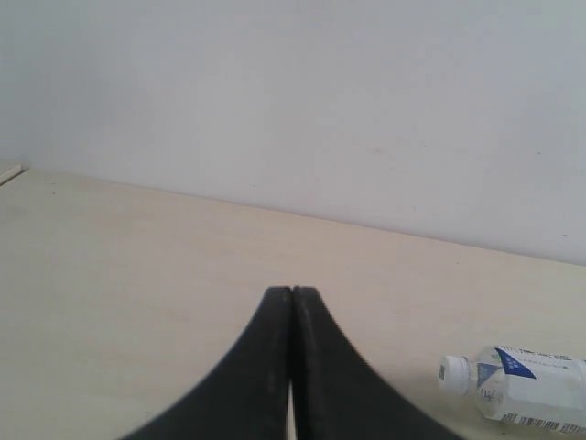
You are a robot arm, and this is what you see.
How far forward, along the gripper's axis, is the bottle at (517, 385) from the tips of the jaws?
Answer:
0.192 m
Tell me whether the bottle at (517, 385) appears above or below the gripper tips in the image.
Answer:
below
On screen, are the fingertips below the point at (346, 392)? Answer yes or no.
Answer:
no
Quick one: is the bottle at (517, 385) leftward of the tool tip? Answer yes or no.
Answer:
no
